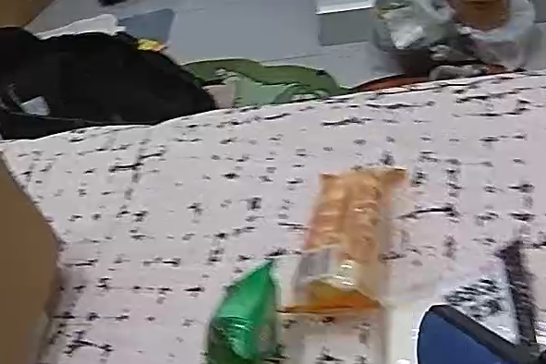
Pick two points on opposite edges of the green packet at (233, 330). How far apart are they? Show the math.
Physical size ≈ 3.0 cm
Edges: (207, 330), (276, 331)
Size in pixels = √((276 − 207)² + (331 − 330)²) = 69 px
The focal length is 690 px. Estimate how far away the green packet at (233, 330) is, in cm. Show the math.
Distance from the camera = focal length × physical size / size in pixels = 690 × 3.0 / 69 = 30.0 cm
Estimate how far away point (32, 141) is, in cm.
55.3
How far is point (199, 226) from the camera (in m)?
0.41
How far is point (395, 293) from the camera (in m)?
0.32
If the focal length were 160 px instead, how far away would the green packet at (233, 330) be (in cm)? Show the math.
Distance from the camera = focal length × physical size / size in pixels = 160 × 3.0 / 69 = 7.0 cm
